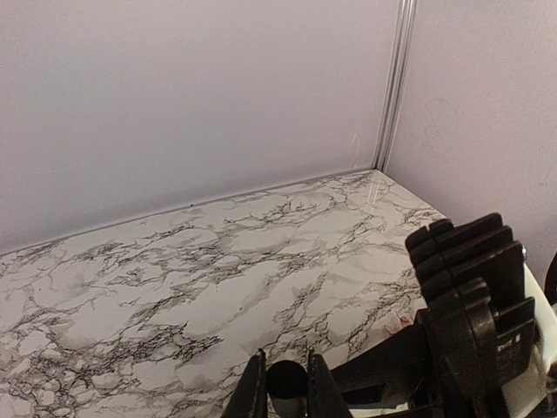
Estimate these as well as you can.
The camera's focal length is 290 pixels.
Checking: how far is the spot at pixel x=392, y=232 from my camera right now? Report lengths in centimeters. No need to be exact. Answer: 56 centimeters
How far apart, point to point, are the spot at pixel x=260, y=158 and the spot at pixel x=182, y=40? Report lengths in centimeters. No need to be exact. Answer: 31 centimeters
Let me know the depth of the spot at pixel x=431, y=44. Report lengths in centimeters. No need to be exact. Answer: 58 centimeters
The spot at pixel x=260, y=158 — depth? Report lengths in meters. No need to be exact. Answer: 0.65 meters
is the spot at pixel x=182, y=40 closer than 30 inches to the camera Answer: Yep
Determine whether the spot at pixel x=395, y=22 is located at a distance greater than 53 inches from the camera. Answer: Nope
